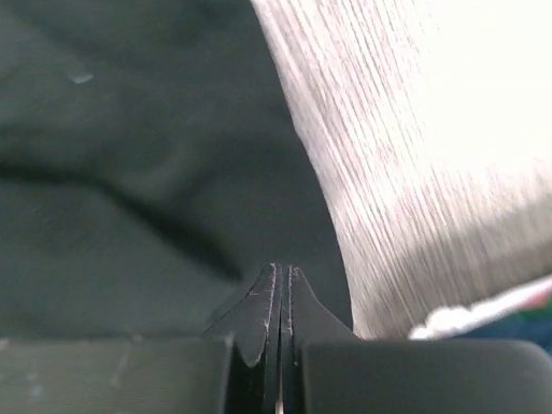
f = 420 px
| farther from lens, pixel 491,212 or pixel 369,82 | Pixel 491,212 |
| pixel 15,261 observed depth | 7.2 inches |
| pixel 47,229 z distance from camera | 7.2 inches |
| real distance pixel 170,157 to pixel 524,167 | 7.6 inches |
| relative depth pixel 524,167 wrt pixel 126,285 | 1.6 inches |
